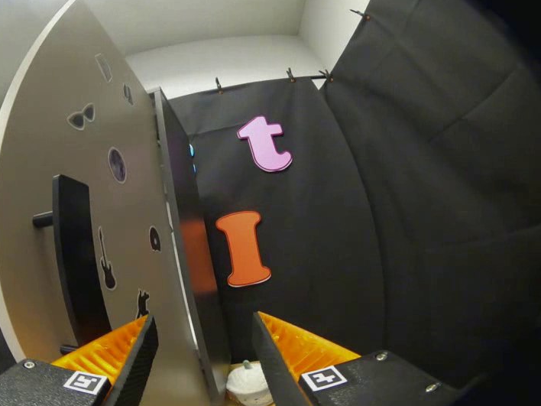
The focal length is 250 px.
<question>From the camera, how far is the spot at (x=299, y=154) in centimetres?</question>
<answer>89.1</answer>
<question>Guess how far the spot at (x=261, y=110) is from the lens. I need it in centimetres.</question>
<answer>94.4</answer>
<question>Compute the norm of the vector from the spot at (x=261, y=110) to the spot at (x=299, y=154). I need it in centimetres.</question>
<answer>26.7</answer>
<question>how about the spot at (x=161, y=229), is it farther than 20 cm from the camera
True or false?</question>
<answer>True.</answer>
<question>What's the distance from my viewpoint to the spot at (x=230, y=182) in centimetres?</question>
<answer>85.2</answer>
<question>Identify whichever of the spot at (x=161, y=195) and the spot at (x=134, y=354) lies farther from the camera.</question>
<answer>spot at (x=161, y=195)</answer>
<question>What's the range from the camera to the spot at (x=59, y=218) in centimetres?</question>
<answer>7.3</answer>
